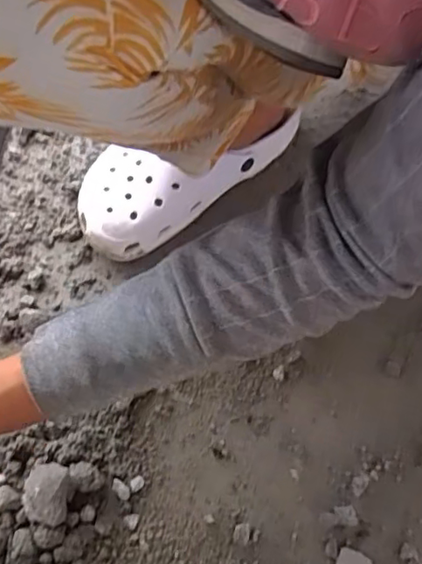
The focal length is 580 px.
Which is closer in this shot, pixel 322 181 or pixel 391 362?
pixel 322 181

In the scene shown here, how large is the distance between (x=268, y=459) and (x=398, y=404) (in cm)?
12.1

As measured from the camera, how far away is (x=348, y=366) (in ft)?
1.687

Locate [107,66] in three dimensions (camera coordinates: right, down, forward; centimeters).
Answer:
(-4.1, -8.3, 23.6)

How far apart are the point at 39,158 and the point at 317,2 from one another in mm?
422

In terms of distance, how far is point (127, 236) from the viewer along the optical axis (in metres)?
0.526

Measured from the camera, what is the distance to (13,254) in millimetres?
551

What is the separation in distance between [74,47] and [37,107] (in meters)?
0.035

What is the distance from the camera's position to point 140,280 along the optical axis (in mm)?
318

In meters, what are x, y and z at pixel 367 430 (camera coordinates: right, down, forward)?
(0.131, 0.126, 0.492)

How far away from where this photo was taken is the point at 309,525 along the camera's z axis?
18.17 inches

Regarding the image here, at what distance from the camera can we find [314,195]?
299mm

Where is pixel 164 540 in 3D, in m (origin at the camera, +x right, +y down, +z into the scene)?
(-0.038, 0.210, 0.453)

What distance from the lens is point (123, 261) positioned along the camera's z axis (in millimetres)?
551

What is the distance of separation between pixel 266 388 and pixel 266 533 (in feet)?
0.392

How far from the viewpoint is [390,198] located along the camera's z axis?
26.2cm

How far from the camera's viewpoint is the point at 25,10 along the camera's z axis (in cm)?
20.9

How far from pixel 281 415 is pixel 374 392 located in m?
0.082

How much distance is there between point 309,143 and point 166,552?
0.420m
